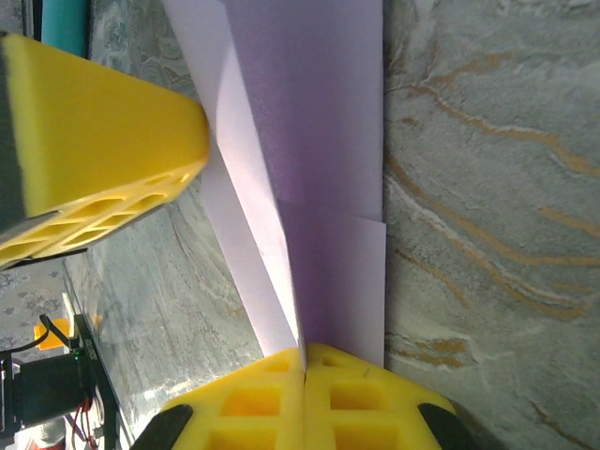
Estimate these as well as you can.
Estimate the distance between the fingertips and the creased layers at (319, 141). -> Approximately 56mm.
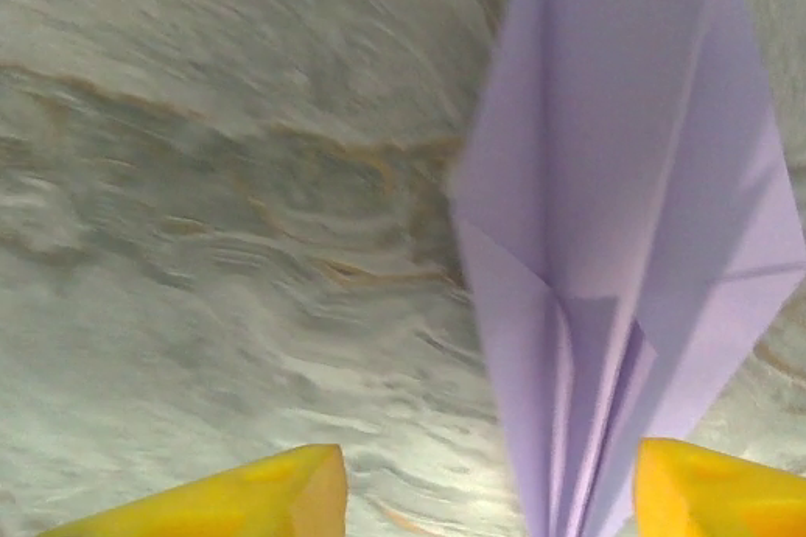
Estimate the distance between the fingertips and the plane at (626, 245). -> Approximately 97mm.
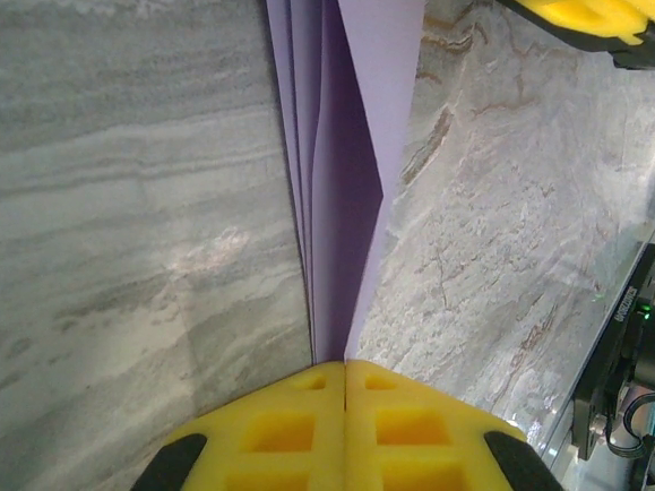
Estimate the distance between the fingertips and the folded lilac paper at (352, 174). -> Approximately 44mm.
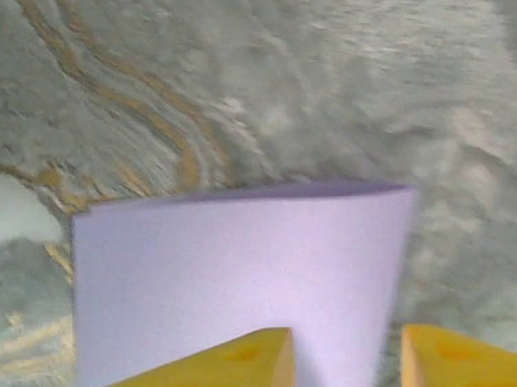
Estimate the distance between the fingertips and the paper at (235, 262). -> Approximately 65mm.
